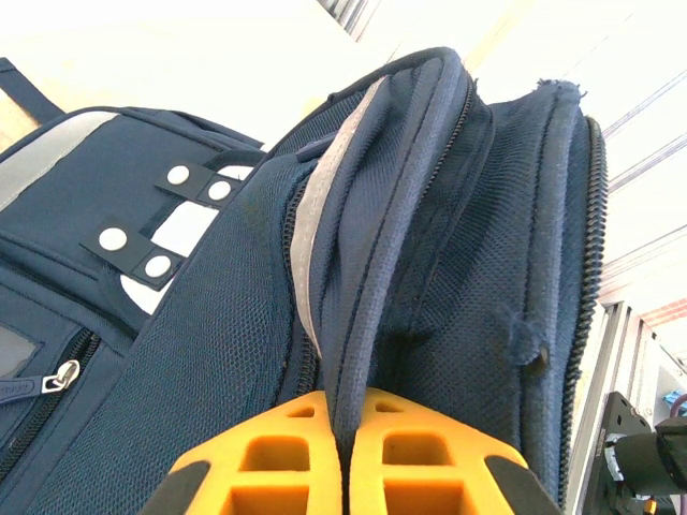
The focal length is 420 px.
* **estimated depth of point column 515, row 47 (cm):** 63.9
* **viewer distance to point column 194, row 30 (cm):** 53.5
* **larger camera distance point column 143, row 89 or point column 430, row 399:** point column 143, row 89
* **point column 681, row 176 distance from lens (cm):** 59.9
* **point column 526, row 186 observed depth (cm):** 9.3
